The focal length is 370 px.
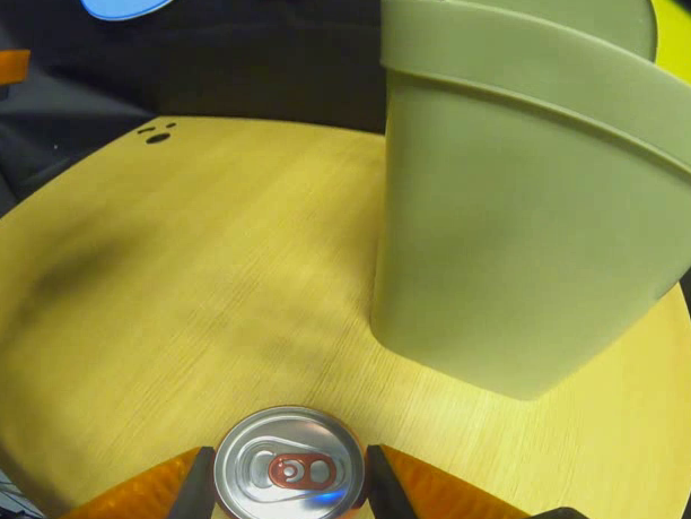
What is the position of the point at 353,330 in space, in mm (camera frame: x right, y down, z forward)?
(8, 65, 289)

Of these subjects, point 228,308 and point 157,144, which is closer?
point 228,308

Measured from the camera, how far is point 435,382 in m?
0.252

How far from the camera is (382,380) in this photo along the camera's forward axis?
0.253 metres

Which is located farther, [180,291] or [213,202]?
[213,202]

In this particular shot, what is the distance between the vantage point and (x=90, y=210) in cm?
43.5

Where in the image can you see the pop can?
(290, 469)

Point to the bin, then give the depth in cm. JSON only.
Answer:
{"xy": [513, 224], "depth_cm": 15.7}

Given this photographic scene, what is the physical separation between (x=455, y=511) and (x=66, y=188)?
2.352ft

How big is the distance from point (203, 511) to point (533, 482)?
0.222 metres

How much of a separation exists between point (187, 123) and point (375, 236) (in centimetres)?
55.8

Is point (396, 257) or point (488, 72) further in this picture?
point (396, 257)

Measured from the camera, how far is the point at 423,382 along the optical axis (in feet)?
0.827

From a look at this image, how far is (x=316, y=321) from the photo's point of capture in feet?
0.969

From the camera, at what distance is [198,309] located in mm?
302

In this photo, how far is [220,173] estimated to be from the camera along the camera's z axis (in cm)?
49.7

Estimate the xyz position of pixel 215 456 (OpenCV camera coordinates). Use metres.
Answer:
(-0.049, 0.087, 0.116)

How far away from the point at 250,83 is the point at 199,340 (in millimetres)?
542

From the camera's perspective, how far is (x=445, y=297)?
0.210m
